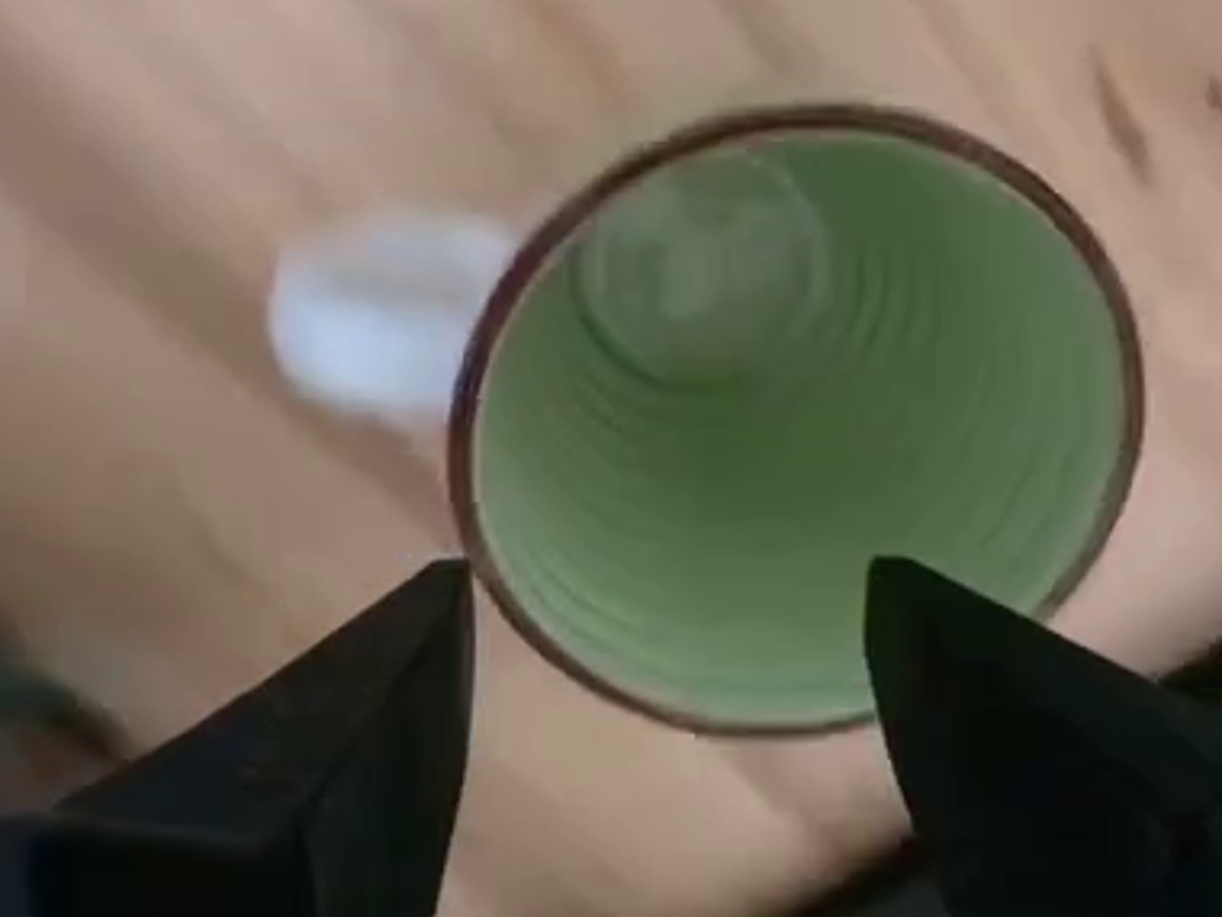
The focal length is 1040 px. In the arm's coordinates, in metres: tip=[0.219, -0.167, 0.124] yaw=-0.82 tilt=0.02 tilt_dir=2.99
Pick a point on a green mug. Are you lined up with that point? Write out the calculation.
Green mug: pixel (754, 358)
Where the gripper would land: (647, 309)
Error right in the picture ~ 0.022 m
Error up in the picture ~ -0.009 m
Picture right, in the arm's axes = (cos(yaw), sin(yaw)) = (cos(-0.82), sin(-0.82)) = (0.682, -0.731)
Picture up, in the arm's axes = (-sin(yaw), cos(yaw)) = (0.731, 0.682)
Move = error right * picture right + error up * picture up = 0.022 * (0.682, -0.731) + (-0.009) * (0.731, 0.682) = (0.008, -0.022) m
Target = tip + move = (0.219, -0.167) + (0.008, -0.022) = (0.227, -0.189) m
Length of the move = sqrt(0.008**2 + (-0.022)**2) = 0.023 m
Lined up (within 0.02 m)? 0.023 >= 0.02, so no
